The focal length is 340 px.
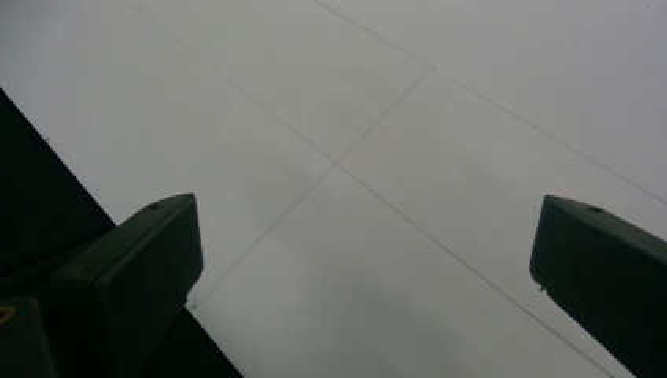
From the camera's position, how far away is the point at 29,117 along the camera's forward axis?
0.757 feet

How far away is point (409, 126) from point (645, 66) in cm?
15.3

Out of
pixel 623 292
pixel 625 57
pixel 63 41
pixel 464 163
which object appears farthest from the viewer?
pixel 63 41

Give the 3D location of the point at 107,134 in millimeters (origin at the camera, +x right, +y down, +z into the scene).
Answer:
(-146, -35, 221)

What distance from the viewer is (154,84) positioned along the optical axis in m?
0.235

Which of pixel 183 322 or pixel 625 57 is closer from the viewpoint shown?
pixel 183 322

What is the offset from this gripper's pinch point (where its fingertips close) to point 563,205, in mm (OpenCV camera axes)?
(47, -2, -30)

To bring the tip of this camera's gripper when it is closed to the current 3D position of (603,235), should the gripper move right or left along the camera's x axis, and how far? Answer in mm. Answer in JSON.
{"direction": "right", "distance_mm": 47}

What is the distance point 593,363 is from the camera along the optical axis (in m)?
0.151

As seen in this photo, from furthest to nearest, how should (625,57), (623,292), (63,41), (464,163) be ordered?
(63,41) > (625,57) > (464,163) > (623,292)

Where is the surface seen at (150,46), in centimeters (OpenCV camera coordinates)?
(-13.5, -10.5, 25.0)

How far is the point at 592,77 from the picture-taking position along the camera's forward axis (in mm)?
211

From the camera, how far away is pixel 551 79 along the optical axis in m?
0.213

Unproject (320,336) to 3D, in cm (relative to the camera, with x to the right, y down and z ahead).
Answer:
(-0.6, 7.1, 16.5)

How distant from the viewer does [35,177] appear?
0.210 metres

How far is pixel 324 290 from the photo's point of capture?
173mm

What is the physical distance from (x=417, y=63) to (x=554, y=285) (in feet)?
0.581

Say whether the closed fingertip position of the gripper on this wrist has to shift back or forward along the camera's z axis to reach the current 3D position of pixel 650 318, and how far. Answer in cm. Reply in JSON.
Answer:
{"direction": "back", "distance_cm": 5.0}

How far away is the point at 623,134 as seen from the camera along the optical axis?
0.194 meters

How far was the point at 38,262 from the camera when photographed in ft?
0.616

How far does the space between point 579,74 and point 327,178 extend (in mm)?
171

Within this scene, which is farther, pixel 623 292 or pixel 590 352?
pixel 590 352

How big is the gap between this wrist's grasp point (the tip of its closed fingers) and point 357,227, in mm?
74

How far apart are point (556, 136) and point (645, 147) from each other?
0.047 meters

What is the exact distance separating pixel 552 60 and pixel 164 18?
0.279m

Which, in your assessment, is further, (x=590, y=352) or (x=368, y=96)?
(x=368, y=96)

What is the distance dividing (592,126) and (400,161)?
0.114 meters
